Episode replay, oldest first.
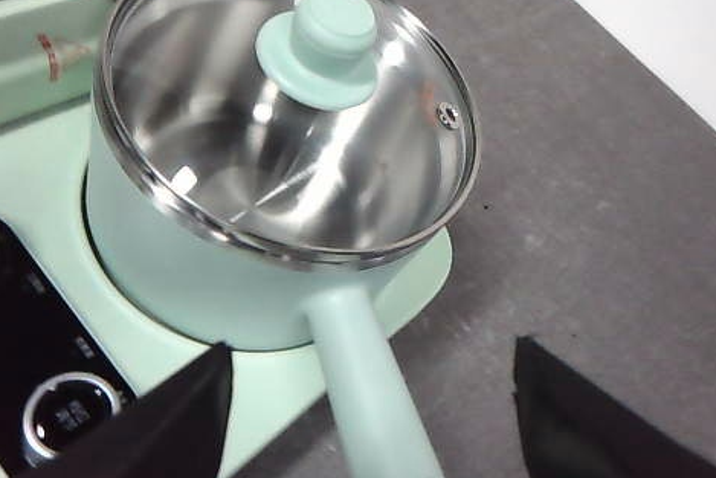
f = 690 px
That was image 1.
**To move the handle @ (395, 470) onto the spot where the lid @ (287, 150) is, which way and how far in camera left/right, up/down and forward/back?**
left 4.5 cm / up 11.2 cm / forward 6.5 cm

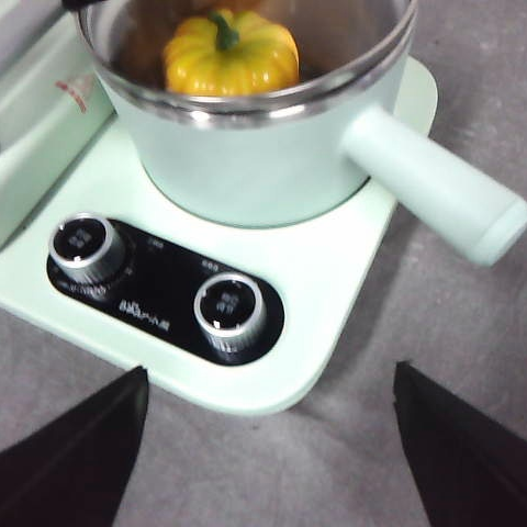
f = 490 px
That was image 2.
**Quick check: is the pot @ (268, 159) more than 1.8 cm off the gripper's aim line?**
yes

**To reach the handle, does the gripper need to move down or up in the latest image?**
up

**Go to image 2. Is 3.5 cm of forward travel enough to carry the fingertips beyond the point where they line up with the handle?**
no

